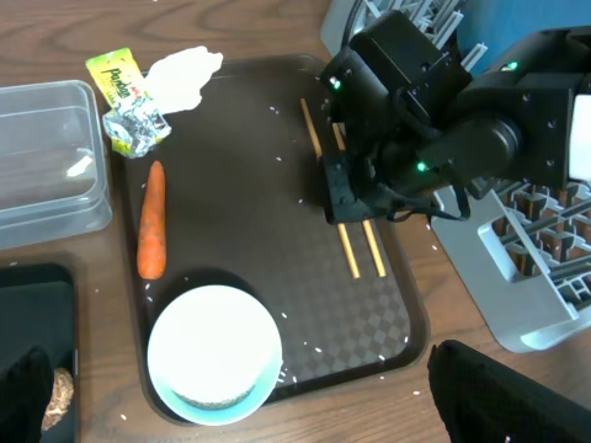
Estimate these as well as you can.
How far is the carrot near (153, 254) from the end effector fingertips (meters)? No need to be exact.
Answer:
0.32 meters.
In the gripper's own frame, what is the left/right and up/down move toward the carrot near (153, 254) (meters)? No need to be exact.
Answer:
0.09 meters left, 0.13 meters down.
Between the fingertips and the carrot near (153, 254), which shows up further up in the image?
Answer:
The carrot near (153, 254).
